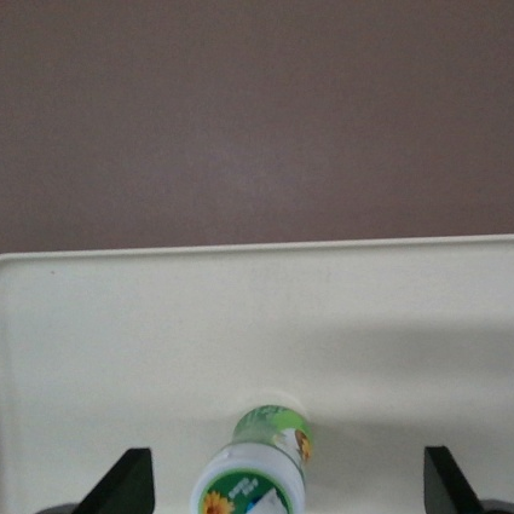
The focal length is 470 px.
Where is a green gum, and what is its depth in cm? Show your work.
Pixel: (253, 500)
Endpoints: (211, 460), (303, 506)
Apparent size = sqrt((303 - 211)**2 + (506 - 460)**2) = 103 px
Physical size ~ 5.0 cm
Distance = focal length * physical size / apparent size = 470 * 5.0 / 103 = 22.8 cm
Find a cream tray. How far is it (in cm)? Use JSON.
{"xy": [110, 339], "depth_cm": 30.5}
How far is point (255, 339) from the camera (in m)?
0.299
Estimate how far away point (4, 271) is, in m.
0.305
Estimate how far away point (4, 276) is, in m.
0.305
